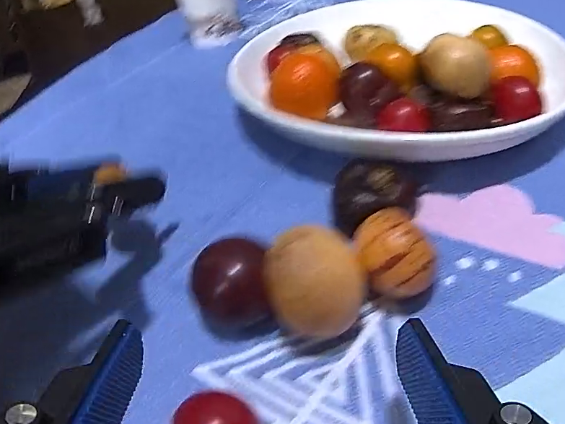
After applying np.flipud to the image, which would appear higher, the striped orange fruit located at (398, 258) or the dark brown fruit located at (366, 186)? the striped orange fruit
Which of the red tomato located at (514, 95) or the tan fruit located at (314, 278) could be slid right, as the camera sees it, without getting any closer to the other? the red tomato
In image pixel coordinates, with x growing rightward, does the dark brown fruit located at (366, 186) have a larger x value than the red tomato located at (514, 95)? no
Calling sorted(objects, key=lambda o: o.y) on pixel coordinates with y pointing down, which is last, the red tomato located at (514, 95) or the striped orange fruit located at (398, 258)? the striped orange fruit
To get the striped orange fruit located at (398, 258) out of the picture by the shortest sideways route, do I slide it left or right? right
